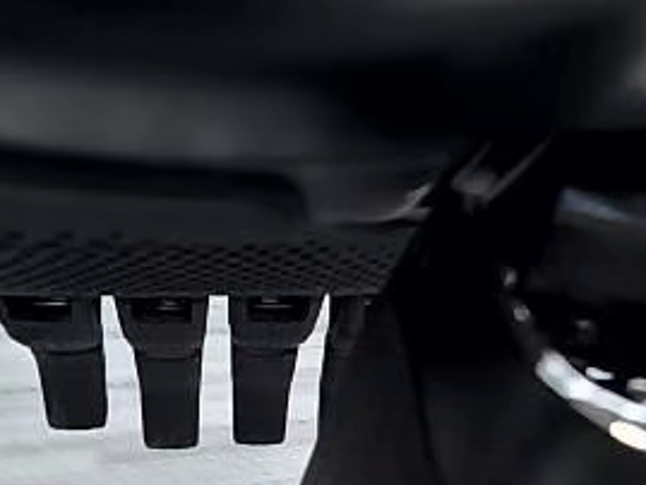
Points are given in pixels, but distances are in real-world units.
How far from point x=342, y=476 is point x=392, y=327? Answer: 16mm.
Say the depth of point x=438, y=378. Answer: 63mm.
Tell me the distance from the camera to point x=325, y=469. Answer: 74mm.
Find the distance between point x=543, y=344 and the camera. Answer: 61mm.
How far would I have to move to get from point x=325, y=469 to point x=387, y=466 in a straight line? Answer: 11mm.
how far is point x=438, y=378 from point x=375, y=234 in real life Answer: 19mm.
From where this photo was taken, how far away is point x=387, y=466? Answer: 65mm.
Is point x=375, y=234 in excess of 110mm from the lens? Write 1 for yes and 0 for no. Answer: 0
